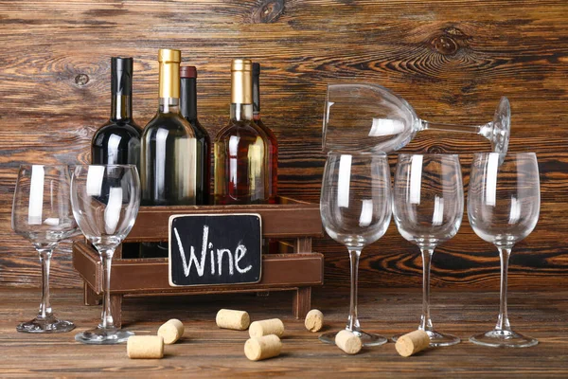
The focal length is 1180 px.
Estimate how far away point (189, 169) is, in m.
1.606
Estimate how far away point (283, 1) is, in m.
1.852
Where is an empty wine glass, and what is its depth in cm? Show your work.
Position in the image: (504, 223)
Edge pixels: (502, 346), (504, 156)
Apparent size = √((504 − 502)² + (346 − 156)²) = 190 px
Actual size ≈ 23.3 cm
Depth = focal length × actual size ÷ apparent size = 1180 × 23.3 ÷ 190 = 144.7 cm
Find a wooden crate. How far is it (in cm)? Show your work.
Position in the image: (156, 269)
Edge pixels: (77, 269), (321, 254)
Apparent size = √((321 − 77)² + (269 − 254)²) = 244 px
Actual size ≈ 32.6 cm
Depth = focal length × actual size ÷ apparent size = 1180 × 32.6 ÷ 244 = 157.7 cm
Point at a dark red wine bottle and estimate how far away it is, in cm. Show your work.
Position in the image: (119, 129)
Edge pixels: (117, 57), (123, 256)
Apparent size = √((123 − 117)² + (256 − 57)²) = 199 px
Actual size ≈ 27.7 cm
Depth = focal length × actual size ÷ apparent size = 1180 × 27.7 ÷ 199 = 164.3 cm
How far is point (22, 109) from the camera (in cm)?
181.8
